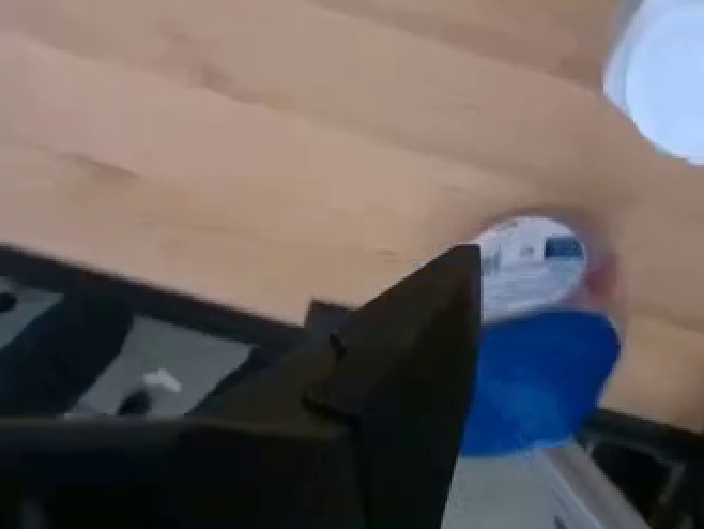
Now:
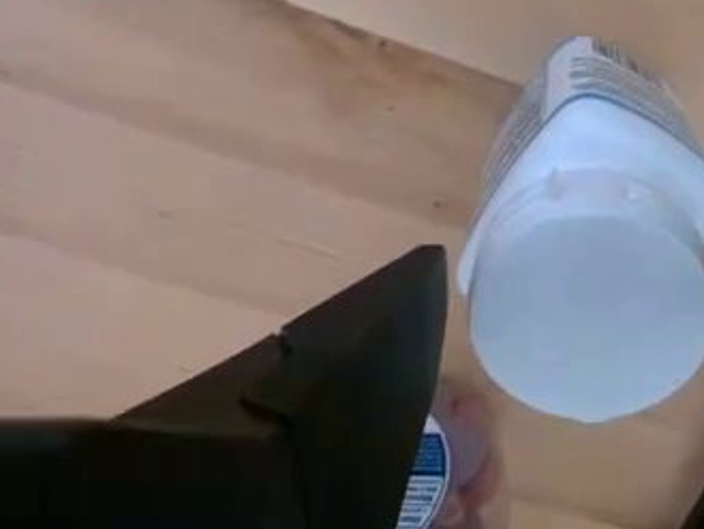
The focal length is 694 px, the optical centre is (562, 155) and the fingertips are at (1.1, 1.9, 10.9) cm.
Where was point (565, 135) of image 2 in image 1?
out of view
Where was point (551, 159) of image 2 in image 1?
out of view
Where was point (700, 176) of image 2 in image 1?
out of view
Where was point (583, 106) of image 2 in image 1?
out of view
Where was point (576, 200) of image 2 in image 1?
[693, 7]
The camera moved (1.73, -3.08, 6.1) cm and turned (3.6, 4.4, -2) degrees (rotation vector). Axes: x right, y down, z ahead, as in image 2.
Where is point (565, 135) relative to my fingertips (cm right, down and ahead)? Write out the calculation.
Match in image 1: out of view, so can't triangulate
Depth by eye ~ 12.0 cm
Right of the camera = (x - centre x) * depth / focal length = (565 - 562) * 12.0 / 694 = 0.1 cm
Down from the camera = (y - centre y) * depth / focal length = (135 - 155) * 12.0 / 694 = -0.3 cm
From the fingertips = (right, down, depth) - fingertips = (0.1, -0.3, 12.0) - (1.1, 1.9, 10.9) = (-1.0, -2.2, 1.1) cm
Would closing now pinch that exact spot? no
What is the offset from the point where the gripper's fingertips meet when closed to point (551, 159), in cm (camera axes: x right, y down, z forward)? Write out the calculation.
Match in image 1: out of view, so can't triangulate
Depth by eye ~ 11.9 cm
Right of the camera = (x - centre x) * depth / focal length = (551 - 562) * 11.9 / 694 = -0.2 cm
Down from the camera = (y - centre y) * depth / focal length = (159 - 155) * 11.9 / 694 = 0.1 cm
From the fingertips = (right, down, depth) - fingertips = (-0.2, 0.1, 11.9) - (1.1, 1.9, 10.9) = (-1.3, -1.8, 1.0) cm
Would closing now pinch that exact spot? no
